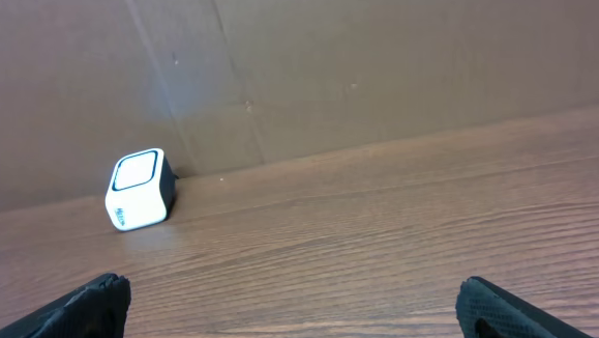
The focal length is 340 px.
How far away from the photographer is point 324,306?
0.319 m

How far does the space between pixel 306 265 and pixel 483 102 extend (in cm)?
42.7

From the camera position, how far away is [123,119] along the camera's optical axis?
2.141ft

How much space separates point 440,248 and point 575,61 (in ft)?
1.409

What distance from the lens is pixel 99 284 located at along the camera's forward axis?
0.083m

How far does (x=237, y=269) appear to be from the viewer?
398mm

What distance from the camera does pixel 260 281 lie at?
1.215 feet

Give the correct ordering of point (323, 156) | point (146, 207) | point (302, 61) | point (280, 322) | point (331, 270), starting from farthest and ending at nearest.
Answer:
point (323, 156), point (302, 61), point (146, 207), point (331, 270), point (280, 322)

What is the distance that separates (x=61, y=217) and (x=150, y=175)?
27.4cm

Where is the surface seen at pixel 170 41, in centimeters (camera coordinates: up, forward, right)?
(21.9, 57.7, -22.3)

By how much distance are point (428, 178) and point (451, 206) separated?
0.243 ft

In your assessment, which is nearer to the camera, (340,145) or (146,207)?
(146,207)

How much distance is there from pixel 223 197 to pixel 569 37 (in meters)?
0.607

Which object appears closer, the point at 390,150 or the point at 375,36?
the point at 375,36

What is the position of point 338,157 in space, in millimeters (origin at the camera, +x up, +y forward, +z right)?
(21, 607, 71)

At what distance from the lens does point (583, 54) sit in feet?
1.724

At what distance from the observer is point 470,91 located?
566mm

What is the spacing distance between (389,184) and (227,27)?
36.7cm

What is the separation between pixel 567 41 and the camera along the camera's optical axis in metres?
0.520

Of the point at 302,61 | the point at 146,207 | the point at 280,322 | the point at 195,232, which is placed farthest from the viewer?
the point at 302,61

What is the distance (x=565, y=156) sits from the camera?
442mm

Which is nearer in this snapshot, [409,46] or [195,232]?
[195,232]

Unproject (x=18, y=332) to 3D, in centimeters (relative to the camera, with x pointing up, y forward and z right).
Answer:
(-3.0, 6.1, -5.2)
